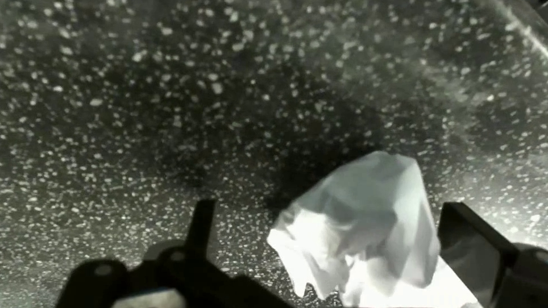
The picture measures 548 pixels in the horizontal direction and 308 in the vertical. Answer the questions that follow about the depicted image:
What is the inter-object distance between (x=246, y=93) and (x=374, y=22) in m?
0.04

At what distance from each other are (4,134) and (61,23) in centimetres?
5.9

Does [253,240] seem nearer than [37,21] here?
No

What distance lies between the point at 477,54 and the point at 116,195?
143 millimetres

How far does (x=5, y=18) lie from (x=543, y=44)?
14.4 cm

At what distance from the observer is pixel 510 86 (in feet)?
0.42

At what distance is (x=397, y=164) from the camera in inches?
5.00

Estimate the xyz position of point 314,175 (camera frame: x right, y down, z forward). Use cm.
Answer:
(1.6, 0.9, 16.4)

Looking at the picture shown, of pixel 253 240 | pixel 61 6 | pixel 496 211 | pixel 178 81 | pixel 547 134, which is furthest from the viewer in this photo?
pixel 253 240

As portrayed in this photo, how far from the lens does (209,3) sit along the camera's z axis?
0.343 feet

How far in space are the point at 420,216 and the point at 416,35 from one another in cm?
5.1

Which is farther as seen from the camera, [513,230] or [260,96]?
[513,230]

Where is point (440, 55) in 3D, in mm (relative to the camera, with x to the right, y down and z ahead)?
(46, -27, 119)

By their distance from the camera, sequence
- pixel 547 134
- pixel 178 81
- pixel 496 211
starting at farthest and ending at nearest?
pixel 496 211 → pixel 547 134 → pixel 178 81

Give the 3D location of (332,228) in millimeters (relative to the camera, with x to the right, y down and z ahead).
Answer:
(19, 24, 134)

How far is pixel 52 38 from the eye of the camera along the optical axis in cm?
11.1

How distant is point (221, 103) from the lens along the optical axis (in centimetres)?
13.2

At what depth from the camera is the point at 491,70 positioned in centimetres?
12.4

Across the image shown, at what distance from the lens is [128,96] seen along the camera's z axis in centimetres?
12.9

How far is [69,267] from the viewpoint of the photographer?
23.4cm

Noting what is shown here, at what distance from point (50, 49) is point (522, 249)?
14.2 centimetres

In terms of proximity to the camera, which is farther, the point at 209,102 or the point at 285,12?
the point at 209,102

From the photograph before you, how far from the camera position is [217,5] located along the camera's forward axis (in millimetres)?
105
